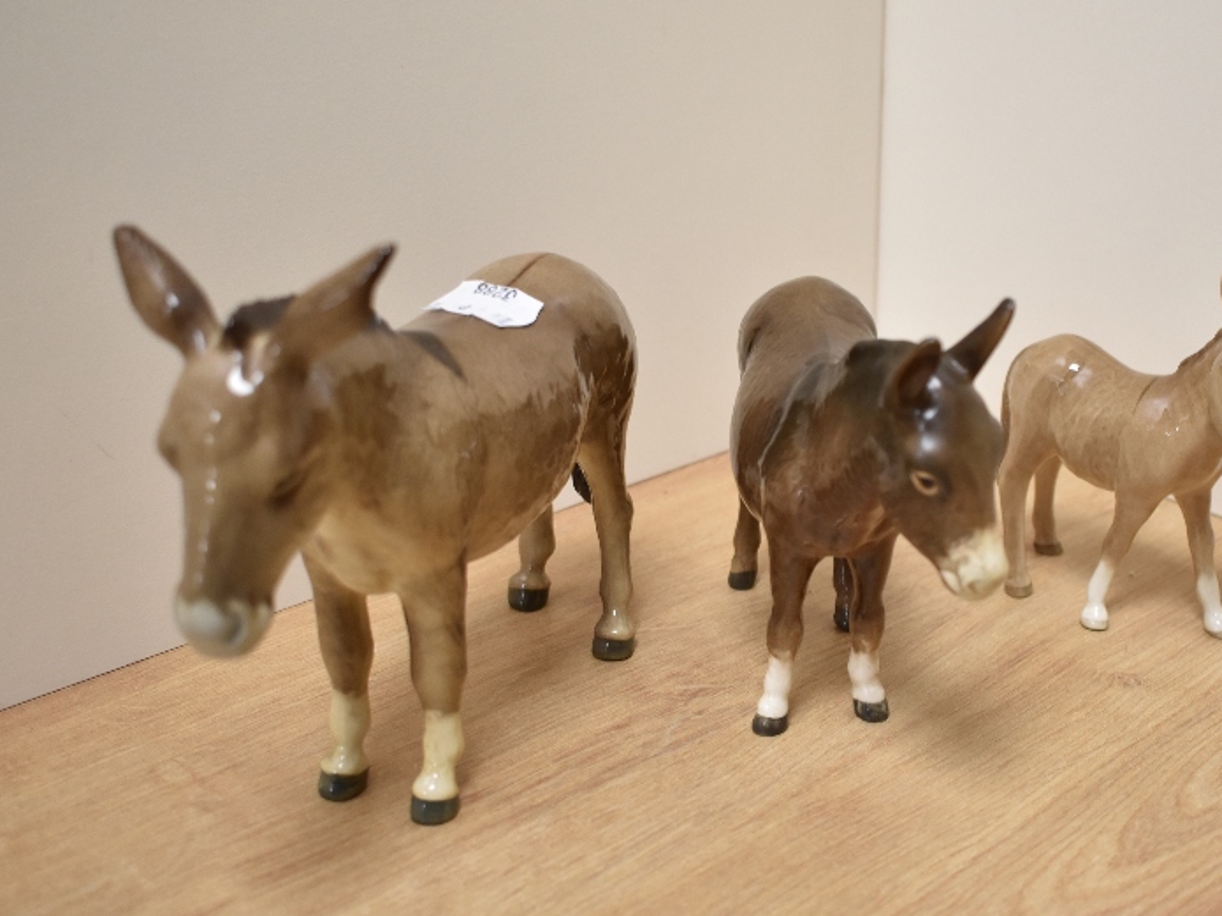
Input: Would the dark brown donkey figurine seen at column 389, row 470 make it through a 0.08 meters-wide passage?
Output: no
